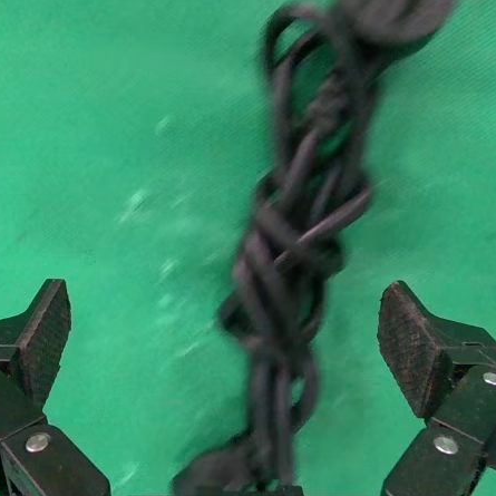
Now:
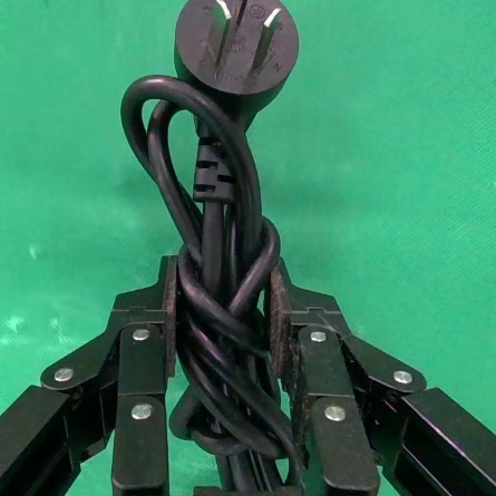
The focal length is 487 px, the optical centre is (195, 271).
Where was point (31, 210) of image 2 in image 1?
[163, 78]
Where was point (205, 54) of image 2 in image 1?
out of view
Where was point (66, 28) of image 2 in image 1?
out of view
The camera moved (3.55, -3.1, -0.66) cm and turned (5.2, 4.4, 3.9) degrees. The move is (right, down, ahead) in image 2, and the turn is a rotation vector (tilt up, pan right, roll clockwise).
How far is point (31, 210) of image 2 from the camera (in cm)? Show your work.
In image 1: (163, 78)
Lens distortion: small
Corrected for the turn = (163, 78) rotated by (-5.2, -4.4, -3.9) degrees = (115, 130)
Disparity in x = 115 − 31 = 84 px
Pixels from centre = 115 − 195 = -80 px
Depth = (focal length × move right − pixels from centre × move ahead) ÷ disparity = (487 × 3.55 − (-80) × (-0.66)) ÷ 84 = (1728.85 − 52.8) ÷ 84 = 1676.05 ÷ 84 = 20.0 cm
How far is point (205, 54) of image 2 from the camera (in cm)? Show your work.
In image 1: out of view, so can't triangulate
Depth by eye ≈ 13.4 cm
